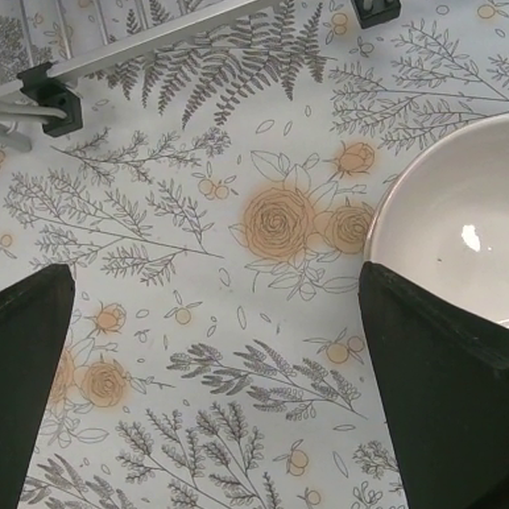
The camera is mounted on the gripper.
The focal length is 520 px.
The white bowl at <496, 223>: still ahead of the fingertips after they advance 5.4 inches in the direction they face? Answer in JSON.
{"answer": false}

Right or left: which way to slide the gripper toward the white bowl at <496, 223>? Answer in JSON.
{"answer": "right"}

